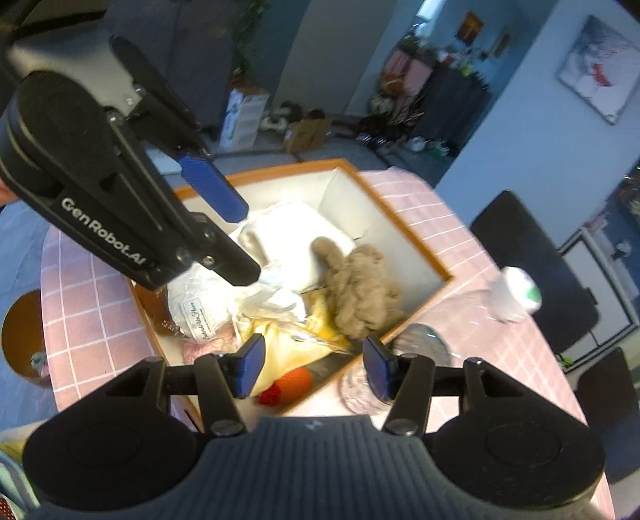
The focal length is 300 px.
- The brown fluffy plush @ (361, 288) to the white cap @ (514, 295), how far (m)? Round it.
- About 0.13 metres.
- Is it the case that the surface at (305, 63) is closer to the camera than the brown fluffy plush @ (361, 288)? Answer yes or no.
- No.
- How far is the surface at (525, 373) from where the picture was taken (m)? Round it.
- About 0.42 metres.
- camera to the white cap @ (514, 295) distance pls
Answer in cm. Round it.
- About 14 centimetres.
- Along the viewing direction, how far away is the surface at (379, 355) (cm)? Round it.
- About 11 centimetres.
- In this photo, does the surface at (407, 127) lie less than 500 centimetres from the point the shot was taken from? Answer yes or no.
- Yes.
